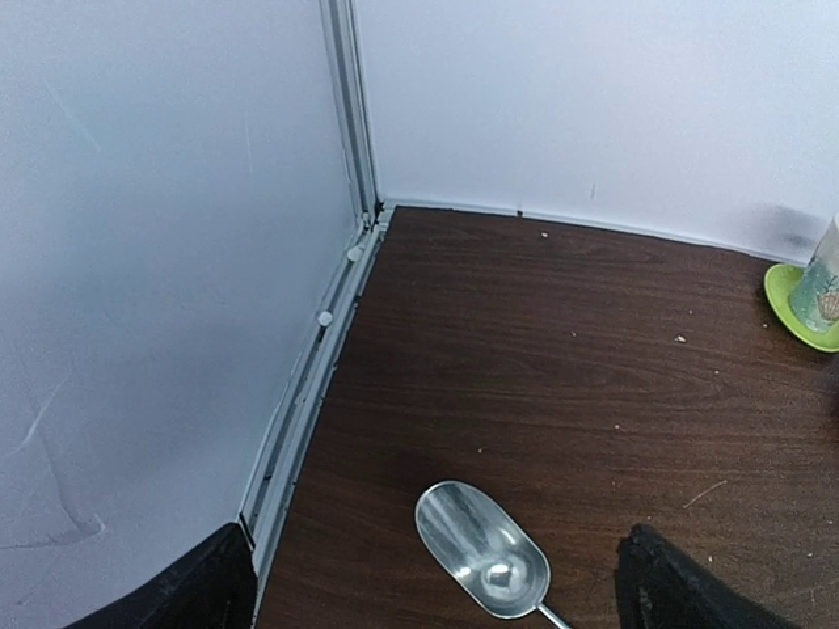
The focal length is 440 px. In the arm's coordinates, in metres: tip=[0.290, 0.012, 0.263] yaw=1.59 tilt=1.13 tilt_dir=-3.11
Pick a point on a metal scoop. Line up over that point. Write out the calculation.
Metal scoop: at (467, 531)
Spot straight below the gripper: (442, 613)
Gap right in the picture ≈ 0.017 m
Gap up in the picture ≈ 0.055 m
Picture right, in the arm's axes = (cos(yaw), sin(yaw)) = (cos(1.59), sin(1.59)) = (-0.019, 1.000)
Picture up, in the arm's axes = (-sin(yaw), cos(yaw)) = (-1.000, -0.019)
Move = gap right × picture right + gap up × picture up = 0.017 × (-0.019, 1.000) + 0.055 × (-1.000, -0.019) = (-0.055, 0.016) m
Target = tip + move = (0.290, 0.012) + (-0.055, 0.016) = (0.235, 0.028) m
Distance to move = √((-0.055)² + 0.016²) = 0.057 m
Lined up before moving (within 0.02 m)? 0.057 ≥ 0.02, so no
